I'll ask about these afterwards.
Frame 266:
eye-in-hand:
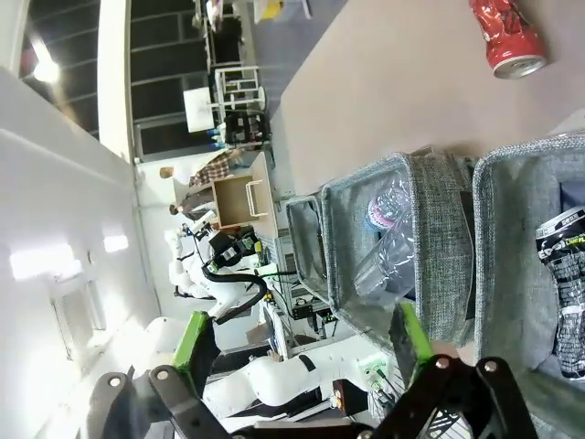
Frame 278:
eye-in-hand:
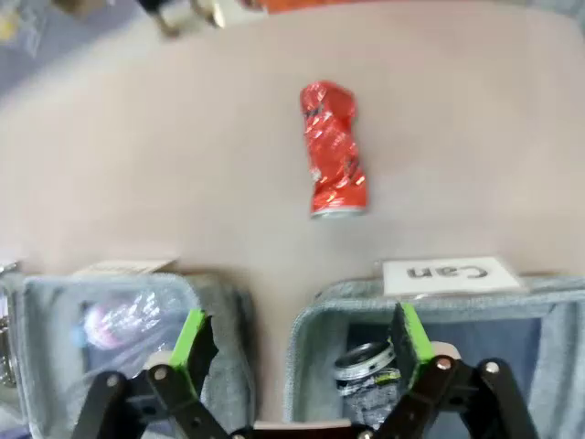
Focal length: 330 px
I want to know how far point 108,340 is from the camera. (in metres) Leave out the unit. 0.35
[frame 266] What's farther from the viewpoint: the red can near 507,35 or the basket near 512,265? basket
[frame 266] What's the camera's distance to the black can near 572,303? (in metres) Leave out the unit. 0.18
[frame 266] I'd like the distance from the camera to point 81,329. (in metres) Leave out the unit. 2.43
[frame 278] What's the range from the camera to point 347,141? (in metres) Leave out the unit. 0.29
